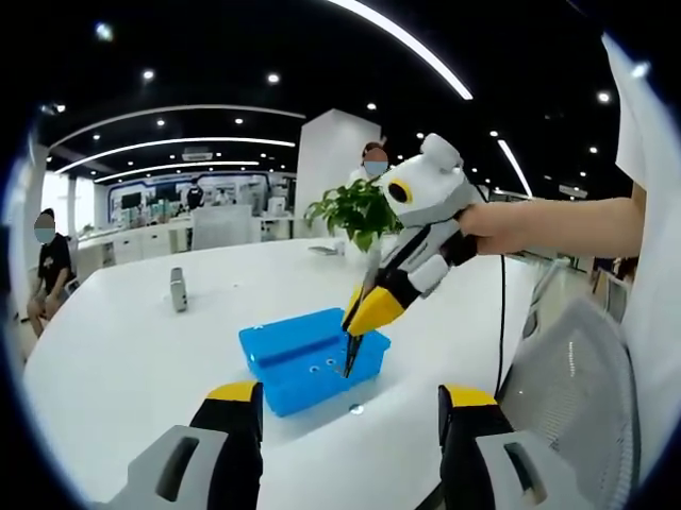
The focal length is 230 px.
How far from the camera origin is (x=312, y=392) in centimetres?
21.5

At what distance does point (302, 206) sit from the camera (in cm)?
309.8

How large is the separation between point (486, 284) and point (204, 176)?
5339mm

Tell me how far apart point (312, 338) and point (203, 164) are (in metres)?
5.245

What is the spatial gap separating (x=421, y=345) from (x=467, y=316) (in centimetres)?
19.1

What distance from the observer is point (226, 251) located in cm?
89.2

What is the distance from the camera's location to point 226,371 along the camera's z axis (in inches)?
9.99

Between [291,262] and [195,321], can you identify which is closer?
[195,321]

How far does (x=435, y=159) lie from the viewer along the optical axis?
0.171 m

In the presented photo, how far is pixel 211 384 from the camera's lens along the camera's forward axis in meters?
0.224

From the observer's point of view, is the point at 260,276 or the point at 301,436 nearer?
the point at 301,436

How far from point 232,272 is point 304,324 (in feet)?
1.453

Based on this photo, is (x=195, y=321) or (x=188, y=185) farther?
(x=188, y=185)

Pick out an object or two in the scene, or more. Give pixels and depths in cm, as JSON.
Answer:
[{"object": "potted plant", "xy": [358, 208], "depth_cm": 68.2}]

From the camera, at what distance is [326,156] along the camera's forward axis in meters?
2.564

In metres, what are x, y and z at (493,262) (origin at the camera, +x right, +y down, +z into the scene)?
(0.787, -0.072, 1.092)

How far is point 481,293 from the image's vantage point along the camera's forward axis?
616 millimetres

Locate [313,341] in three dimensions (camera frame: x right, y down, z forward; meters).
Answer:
(-0.061, 0.102, 0.333)
